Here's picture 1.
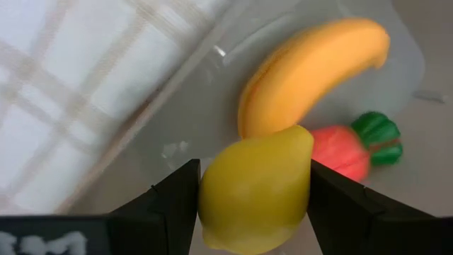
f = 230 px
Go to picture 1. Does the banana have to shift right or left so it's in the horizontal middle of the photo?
left
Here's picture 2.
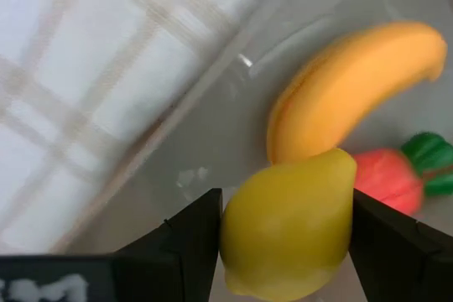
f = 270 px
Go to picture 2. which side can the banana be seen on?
right
